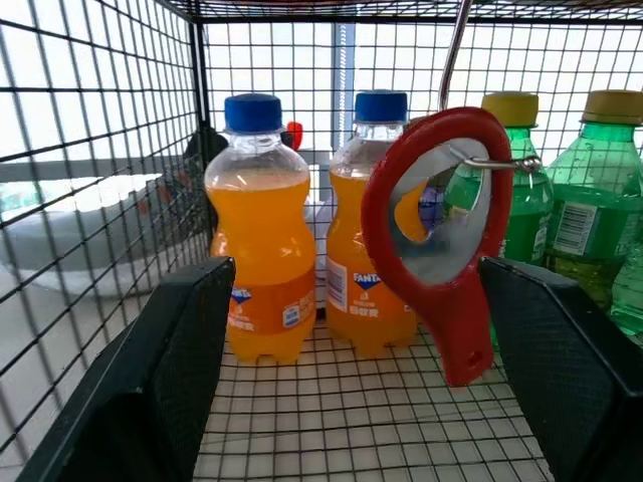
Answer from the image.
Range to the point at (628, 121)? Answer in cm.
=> about 23.3 centimetres
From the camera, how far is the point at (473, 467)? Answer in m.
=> about 0.184 metres
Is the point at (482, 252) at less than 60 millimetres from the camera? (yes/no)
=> no
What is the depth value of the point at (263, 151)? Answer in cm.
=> about 20.9 centimetres
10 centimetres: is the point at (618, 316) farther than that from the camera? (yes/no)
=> yes
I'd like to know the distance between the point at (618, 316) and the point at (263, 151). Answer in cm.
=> about 27.1 centimetres
